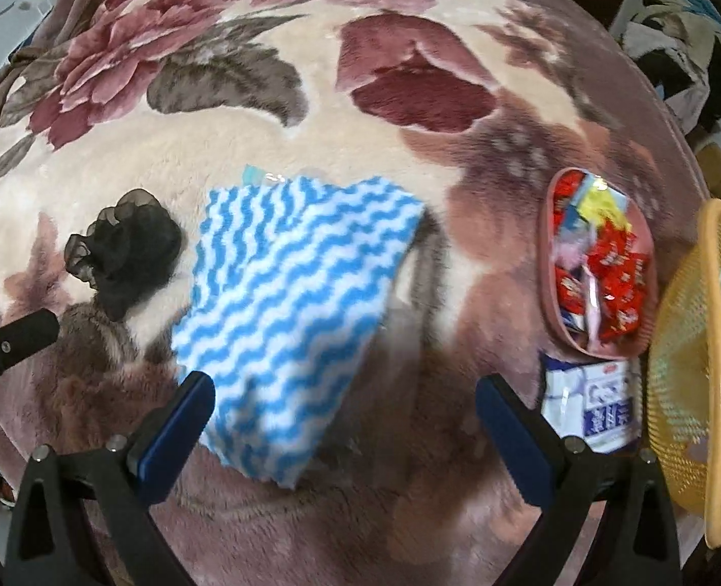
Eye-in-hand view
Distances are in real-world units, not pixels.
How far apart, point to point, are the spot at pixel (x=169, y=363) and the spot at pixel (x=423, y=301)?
18.4 cm
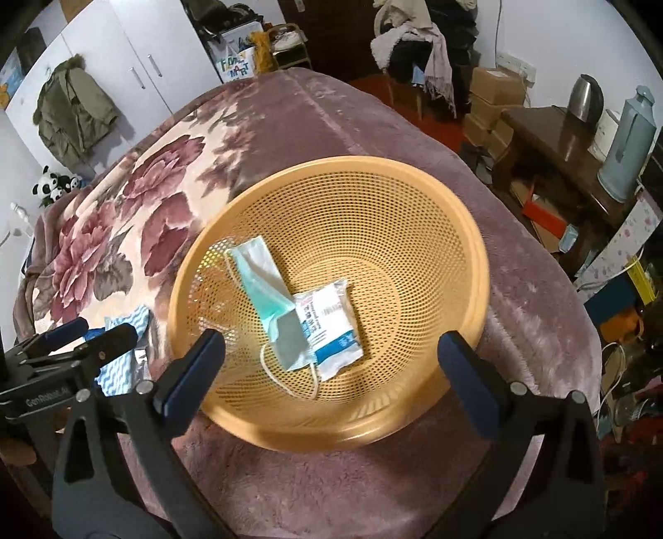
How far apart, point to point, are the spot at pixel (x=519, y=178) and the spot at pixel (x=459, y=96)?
67.2 cm
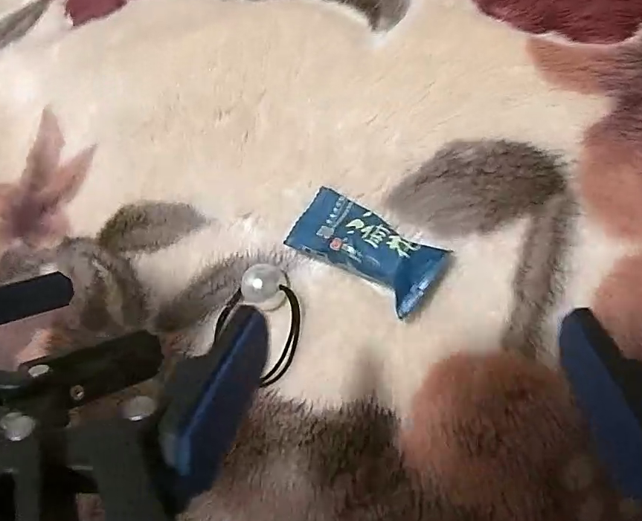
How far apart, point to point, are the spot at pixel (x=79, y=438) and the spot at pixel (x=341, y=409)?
13.2 cm
